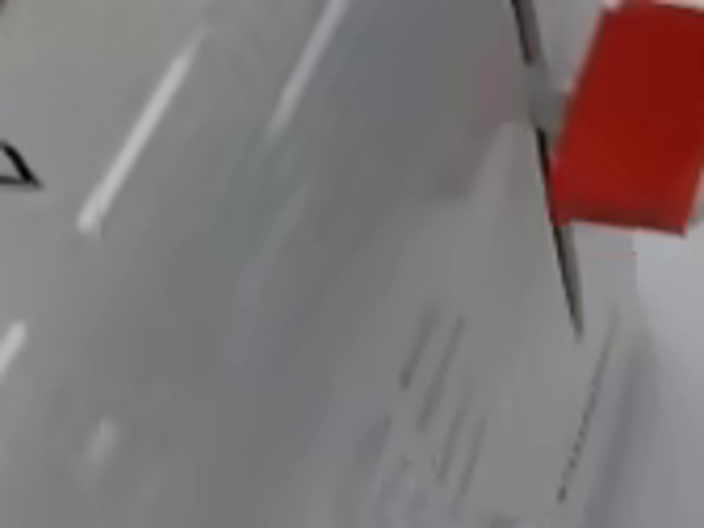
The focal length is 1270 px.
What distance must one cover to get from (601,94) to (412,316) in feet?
0.129

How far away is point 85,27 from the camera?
14.6 centimetres

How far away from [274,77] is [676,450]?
7.19 inches

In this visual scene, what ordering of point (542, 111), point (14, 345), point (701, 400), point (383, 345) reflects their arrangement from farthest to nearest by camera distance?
point (701, 400) > point (542, 111) > point (383, 345) > point (14, 345)

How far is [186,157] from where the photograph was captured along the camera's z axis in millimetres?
138

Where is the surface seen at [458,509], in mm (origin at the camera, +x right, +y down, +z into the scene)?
(16, 37, 196)

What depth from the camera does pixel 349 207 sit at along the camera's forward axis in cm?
15.2

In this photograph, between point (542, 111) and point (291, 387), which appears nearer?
point (291, 387)

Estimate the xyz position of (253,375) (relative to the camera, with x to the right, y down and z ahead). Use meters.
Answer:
(-0.011, 0.012, 0.141)

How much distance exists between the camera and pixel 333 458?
156 mm

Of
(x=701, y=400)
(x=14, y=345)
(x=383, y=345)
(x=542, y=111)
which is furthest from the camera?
(x=701, y=400)

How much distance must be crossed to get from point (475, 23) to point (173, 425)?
75 millimetres

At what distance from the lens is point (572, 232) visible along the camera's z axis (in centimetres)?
23.0

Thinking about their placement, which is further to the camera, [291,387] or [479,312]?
[479,312]

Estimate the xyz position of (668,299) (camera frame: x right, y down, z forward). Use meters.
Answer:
(0.076, 0.008, 0.317)

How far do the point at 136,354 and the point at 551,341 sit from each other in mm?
114

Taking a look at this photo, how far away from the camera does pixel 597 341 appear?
26.2 cm

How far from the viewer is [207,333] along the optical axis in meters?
0.136

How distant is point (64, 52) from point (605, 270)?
0.145 meters

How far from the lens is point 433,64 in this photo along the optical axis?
0.166 m

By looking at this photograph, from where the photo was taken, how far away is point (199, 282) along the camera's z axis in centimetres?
13.6

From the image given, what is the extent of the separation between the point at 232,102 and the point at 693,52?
0.225ft

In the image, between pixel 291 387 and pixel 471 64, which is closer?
pixel 291 387
